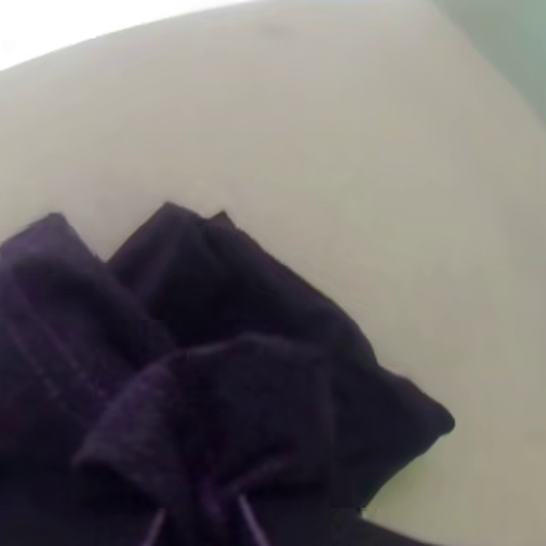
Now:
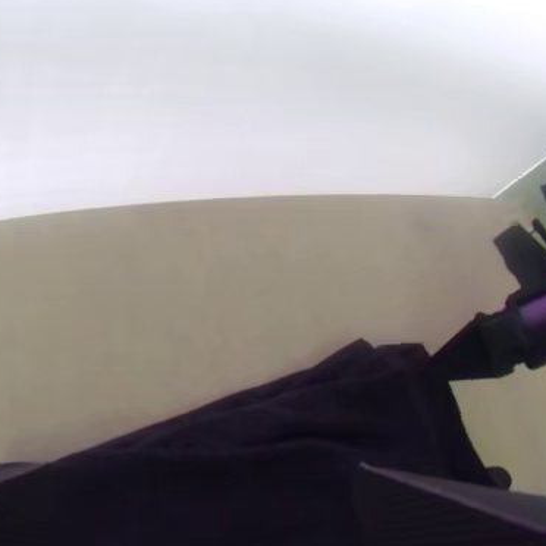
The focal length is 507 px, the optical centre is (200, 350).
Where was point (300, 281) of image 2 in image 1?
[63, 162]
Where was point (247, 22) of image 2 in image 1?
out of view
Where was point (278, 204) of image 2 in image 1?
[20, 74]
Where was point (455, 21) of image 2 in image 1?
out of view
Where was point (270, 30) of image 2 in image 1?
out of view
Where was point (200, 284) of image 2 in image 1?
out of view
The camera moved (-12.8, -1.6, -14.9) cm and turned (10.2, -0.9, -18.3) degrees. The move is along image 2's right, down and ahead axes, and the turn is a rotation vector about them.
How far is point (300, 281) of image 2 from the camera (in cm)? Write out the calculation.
Same point in image 1: (63, 162)
Lens distortion: too large to triangulate
Depth by eye ≈ 42.6 cm
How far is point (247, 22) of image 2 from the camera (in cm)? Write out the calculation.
Same point in image 1: out of view, so can't triangulate
Depth by eye ≈ 37.3 cm
